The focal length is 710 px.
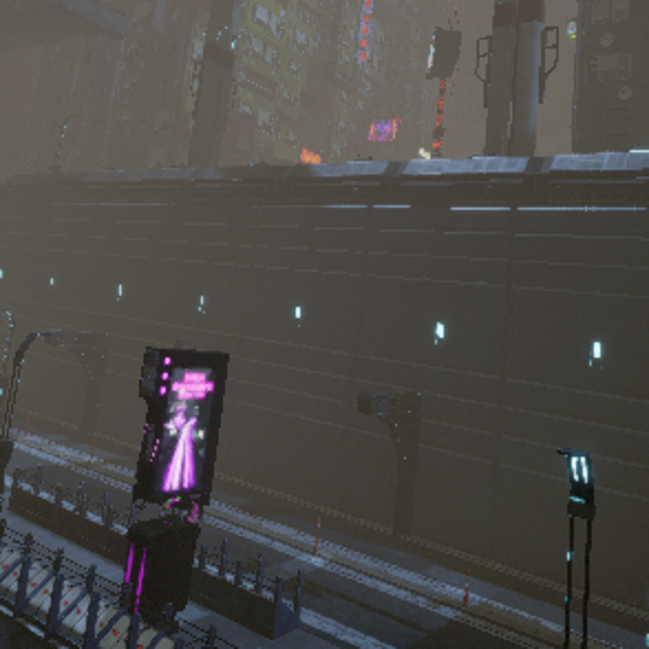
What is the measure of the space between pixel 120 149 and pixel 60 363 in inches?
809

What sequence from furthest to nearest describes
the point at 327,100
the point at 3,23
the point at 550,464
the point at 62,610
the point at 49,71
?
the point at 327,100, the point at 49,71, the point at 3,23, the point at 550,464, the point at 62,610

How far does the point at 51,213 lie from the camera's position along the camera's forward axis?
41.2 m

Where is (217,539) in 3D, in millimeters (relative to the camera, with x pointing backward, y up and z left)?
(-23751, -6444, 3440)

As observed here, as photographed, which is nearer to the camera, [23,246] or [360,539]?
[360,539]

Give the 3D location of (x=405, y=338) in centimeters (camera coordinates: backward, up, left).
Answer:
(-2809, -31, -303)

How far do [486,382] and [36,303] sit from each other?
2755 centimetres

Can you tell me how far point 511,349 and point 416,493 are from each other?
6339 mm

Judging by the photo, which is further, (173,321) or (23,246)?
(23,246)

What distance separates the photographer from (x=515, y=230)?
2579 centimetres

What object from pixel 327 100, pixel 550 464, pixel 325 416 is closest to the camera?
pixel 550 464

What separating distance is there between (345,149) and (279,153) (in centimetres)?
941

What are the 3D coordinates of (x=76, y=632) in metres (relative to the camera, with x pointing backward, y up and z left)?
(-15.75, -6.09, 5.15)

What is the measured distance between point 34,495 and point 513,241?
18007 mm

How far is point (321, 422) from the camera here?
29812 mm

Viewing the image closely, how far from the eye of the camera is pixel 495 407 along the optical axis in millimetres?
25837

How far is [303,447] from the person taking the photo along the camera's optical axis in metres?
30.5

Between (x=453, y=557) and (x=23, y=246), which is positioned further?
(x=23, y=246)

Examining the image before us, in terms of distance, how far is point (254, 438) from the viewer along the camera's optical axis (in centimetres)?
3189

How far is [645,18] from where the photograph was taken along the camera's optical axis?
33.3 metres

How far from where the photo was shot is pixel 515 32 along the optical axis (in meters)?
30.8

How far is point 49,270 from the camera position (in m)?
41.2

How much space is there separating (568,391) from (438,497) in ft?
20.1
